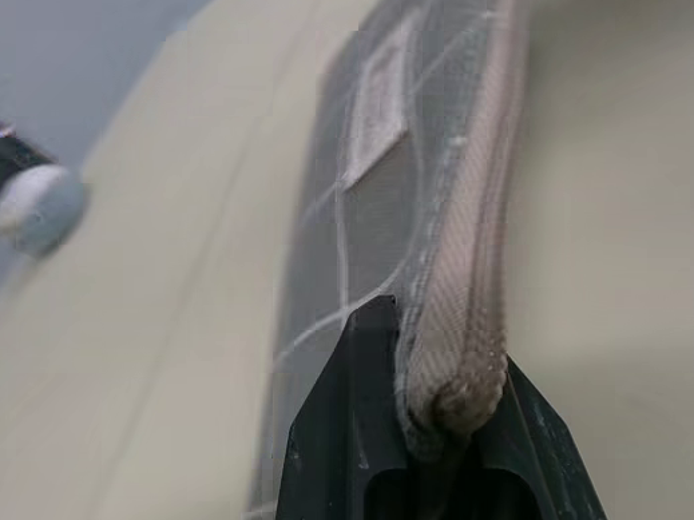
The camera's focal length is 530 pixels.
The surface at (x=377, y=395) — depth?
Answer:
Around 64 mm.
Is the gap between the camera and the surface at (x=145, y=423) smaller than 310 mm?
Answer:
yes
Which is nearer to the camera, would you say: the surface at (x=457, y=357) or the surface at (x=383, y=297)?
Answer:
The surface at (x=457, y=357) is the nearer one.
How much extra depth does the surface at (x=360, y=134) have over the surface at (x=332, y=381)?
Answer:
The gap is 96 mm.
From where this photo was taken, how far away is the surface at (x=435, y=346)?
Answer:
The depth is 64 mm.
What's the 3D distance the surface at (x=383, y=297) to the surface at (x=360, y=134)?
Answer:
I'd say 93 mm.
